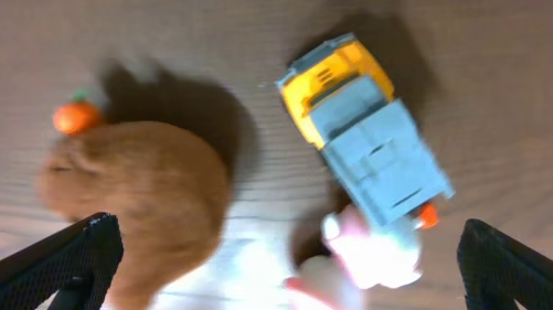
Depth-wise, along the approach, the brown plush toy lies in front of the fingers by 8.9 centimeters.
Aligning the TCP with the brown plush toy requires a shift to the left.
